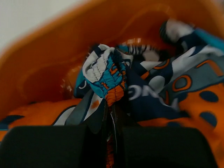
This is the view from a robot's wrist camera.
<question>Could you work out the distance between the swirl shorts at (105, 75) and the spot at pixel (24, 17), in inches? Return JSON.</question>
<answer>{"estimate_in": 13.5}</answer>
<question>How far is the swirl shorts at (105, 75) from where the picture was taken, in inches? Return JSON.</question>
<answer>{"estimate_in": 5.2}</answer>
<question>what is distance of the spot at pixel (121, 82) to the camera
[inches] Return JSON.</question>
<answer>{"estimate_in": 5.0}</answer>
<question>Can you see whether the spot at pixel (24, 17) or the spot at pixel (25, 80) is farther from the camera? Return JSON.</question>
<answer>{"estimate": "spot at pixel (24, 17)"}</answer>
